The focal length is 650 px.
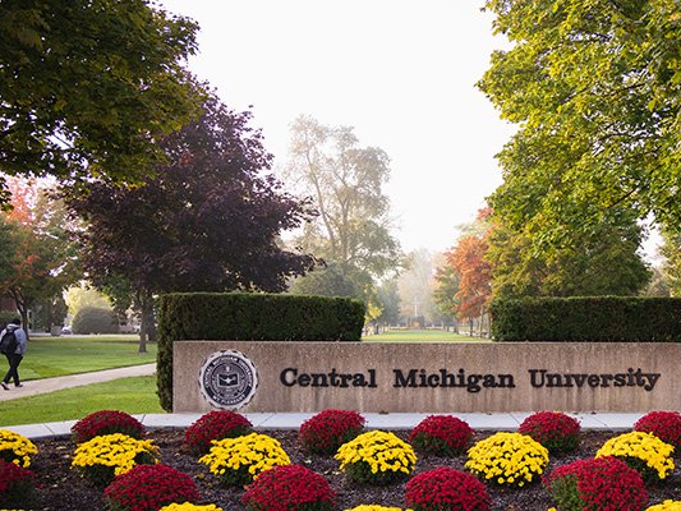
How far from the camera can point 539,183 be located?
1522 cm

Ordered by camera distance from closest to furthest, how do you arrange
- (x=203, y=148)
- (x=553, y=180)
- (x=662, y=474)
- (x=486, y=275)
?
(x=662, y=474) < (x=553, y=180) < (x=203, y=148) < (x=486, y=275)

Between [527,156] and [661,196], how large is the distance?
526 centimetres

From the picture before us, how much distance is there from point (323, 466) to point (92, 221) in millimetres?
13562

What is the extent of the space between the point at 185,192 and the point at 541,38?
9971mm

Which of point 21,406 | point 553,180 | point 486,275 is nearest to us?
point 21,406

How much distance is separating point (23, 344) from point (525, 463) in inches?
549

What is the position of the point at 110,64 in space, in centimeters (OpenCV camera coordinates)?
(-304, -252, 861)

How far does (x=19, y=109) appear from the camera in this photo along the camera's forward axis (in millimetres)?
9101

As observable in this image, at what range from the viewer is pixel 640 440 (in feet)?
22.3

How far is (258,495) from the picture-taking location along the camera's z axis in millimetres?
5259

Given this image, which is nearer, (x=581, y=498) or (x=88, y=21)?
(x=581, y=498)

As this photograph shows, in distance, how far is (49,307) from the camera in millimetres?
66433

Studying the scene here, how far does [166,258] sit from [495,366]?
31.6 ft

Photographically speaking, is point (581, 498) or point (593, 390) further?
point (593, 390)

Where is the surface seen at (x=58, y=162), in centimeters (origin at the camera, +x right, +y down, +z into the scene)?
(-421, -138, 971)

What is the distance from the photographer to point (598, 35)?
1485cm

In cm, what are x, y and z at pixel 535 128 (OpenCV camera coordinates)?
(460, -299, 1545)

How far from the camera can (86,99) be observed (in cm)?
765

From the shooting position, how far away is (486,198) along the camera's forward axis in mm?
16744

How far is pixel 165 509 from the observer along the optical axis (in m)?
4.80

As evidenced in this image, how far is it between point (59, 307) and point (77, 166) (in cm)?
6162

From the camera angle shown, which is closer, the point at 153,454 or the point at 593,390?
the point at 153,454
